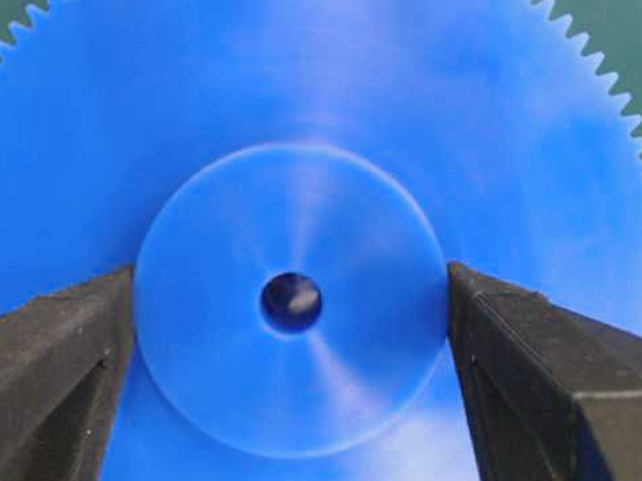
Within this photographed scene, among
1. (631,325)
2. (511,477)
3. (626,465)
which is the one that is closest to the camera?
(626,465)

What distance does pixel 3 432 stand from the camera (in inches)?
4.11

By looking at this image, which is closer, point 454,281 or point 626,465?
point 626,465

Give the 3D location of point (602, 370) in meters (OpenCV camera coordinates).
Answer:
(0.034, 0.016, 0.103)

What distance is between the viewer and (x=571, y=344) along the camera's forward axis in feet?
0.37

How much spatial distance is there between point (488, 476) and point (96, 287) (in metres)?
0.07

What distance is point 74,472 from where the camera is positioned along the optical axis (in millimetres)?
130

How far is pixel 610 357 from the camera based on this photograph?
0.11 metres

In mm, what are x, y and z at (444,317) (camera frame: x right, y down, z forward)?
(24, 15, 162)

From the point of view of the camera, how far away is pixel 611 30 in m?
0.24

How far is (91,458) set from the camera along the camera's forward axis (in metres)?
0.14

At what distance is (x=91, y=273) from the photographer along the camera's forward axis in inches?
6.76

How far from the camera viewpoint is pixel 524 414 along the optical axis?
0.12 metres

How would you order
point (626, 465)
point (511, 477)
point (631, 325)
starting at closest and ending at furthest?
point (626, 465)
point (511, 477)
point (631, 325)

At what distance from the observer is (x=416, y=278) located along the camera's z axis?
162 millimetres

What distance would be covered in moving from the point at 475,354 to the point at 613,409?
1.86 inches

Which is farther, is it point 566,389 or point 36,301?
point 36,301

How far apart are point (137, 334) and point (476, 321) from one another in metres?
0.07

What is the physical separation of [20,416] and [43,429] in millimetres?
27

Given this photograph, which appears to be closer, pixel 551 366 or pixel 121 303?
pixel 551 366

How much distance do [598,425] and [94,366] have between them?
0.08 metres

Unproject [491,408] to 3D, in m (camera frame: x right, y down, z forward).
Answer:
(0.028, 0.027, 0.137)

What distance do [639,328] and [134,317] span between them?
10.4 cm
